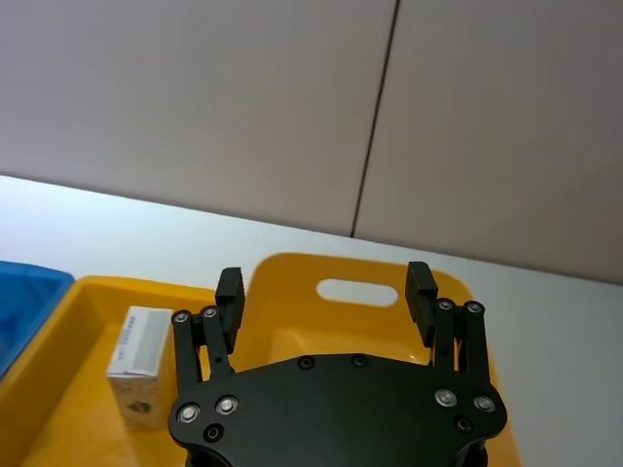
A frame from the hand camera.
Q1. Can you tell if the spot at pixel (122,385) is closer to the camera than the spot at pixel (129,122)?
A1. Yes

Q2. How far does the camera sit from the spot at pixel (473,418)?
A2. 97 millimetres

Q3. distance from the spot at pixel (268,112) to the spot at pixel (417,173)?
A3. 189 millimetres

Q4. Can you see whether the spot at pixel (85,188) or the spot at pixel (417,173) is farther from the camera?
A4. The spot at pixel (85,188)

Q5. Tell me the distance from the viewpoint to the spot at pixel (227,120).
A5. 464 millimetres

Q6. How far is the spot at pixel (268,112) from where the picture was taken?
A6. 446 millimetres

